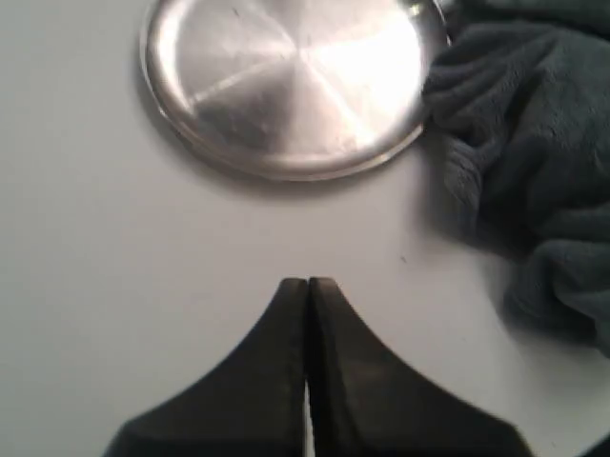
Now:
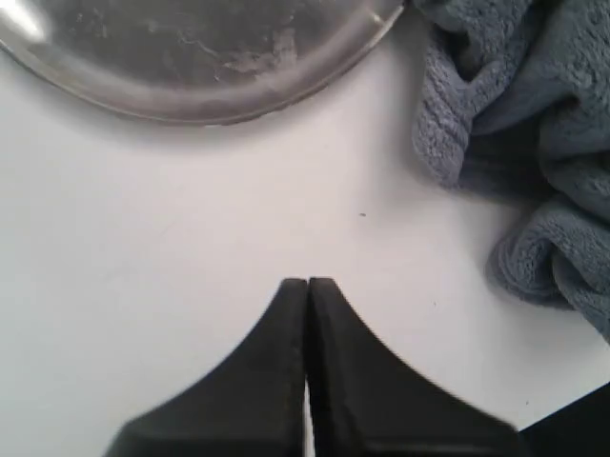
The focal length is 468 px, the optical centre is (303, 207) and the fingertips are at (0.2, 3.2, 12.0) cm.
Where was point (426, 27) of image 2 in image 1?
[443, 132]
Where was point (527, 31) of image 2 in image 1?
[509, 122]
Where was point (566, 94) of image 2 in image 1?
[539, 150]
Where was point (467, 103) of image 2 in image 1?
[480, 157]
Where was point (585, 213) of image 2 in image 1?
[570, 237]
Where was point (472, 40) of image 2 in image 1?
[476, 127]
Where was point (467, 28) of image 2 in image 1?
[472, 120]
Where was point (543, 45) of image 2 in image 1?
[520, 125]
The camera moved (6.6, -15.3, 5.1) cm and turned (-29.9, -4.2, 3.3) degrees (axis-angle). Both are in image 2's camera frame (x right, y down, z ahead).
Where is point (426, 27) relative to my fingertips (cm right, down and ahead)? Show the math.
Match in image 1: (443, 132)
Lens distortion: small
Without the rotation = (443, 132) rotated by (29.9, 4.2, -3.3) degrees = (513, -193)
Disparity in y = -193 - 27 = -220 px
Pixels from centre = -193 - 207 = -400 px
Depth = (focal length * move down - pixels from centre * move ahead) / disparity = (468 * (-15.3) - (-400) * 5.1) / (-220) = (-7160.4 - (-2040)) / (-220) = -5120.4 / (-220) = 23.3 cm
Right of the camera = (x - centre x) * depth / focal length = (426 - 303) * 23.3 / 468 = 6.1 cm
Down from the camera = (y - centre y) * depth / focal length = (27 - 207) * 23.3 / 468 = -9.0 cm
From the fingertips = (right, down, depth) - fingertips = (6.1, -9.0, 23.3) - (0.2, 3.2, 12.0) = (5.9, -12.2, 11.3) cm
Between the fingers? no
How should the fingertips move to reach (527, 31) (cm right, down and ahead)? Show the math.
Match in image 1: (509, 122)
Lens distortion: small
Without the rotation = (509, 122) rotated by (29.9, 4.2, -3.3) degrees = (608, -220)
Disparity in y = -220 - 31 = -251 px
Pixels from centre = -220 - 207 = -427 px
Depth = (focal length * move down - pixels from centre * move ahead) / disparity = (468 * (-15.3) - (-427) * 5.1) / (-251) = (-7160.4 - (-2177.7)) / (-251) = -4982.7 / (-251) = 19.9 cm
Right of the camera: about 9.4 cm
Down from the camera: about -7.3 cm
From the fingertips = (right, down, depth) - fingertips = (9.4, -7.3, 19.9) - (0.2, 3.2, 12.0) = (9.2, -10.5, 7.9) cm
Between the fingers? no
